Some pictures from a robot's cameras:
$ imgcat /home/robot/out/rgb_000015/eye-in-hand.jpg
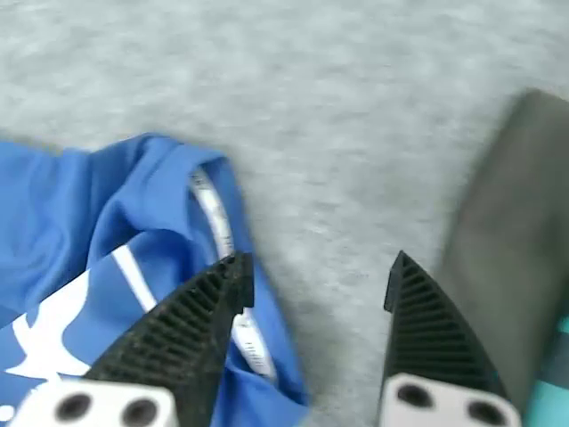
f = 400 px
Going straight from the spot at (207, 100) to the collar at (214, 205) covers 49 millimeters.
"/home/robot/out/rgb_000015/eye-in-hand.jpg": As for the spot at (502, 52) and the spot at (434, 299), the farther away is the spot at (502, 52).
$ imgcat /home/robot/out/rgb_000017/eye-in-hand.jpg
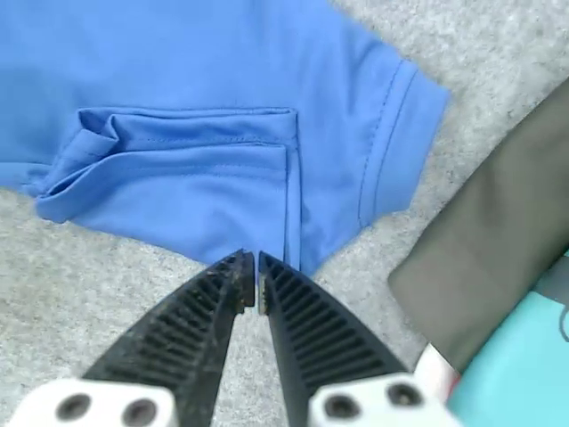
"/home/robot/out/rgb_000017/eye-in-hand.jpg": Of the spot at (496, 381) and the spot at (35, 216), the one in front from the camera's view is the spot at (496, 381).
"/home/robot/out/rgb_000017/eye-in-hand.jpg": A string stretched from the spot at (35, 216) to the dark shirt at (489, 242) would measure 224 millimeters.
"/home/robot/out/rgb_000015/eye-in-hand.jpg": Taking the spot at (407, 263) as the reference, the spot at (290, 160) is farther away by 63 millimeters.
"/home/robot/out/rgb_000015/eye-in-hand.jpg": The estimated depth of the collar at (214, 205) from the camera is 172 millimeters.
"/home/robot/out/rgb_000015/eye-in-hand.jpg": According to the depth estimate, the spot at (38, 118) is 184 millimeters from the camera.
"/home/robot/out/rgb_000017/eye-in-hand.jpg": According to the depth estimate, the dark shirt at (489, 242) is 191 millimeters from the camera.
